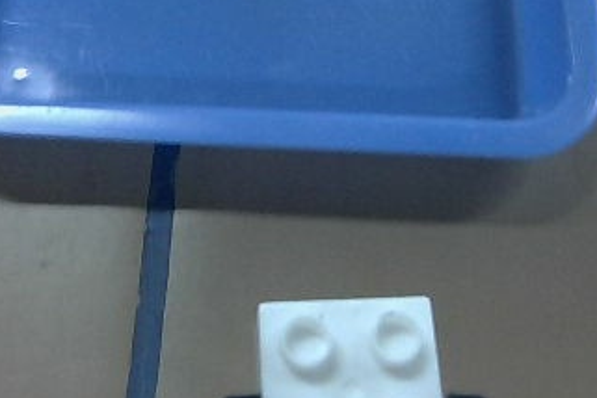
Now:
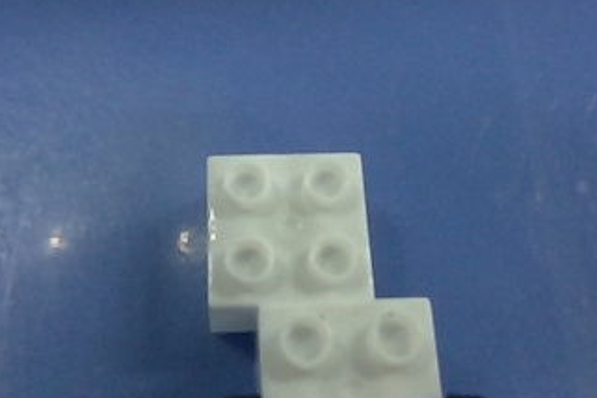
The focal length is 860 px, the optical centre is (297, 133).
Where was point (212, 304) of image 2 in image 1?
out of view
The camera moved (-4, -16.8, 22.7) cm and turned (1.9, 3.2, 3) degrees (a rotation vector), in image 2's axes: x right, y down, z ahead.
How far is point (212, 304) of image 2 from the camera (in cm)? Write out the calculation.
Same point in image 1: out of view, so can't triangulate
Depth ~ 16.1 cm
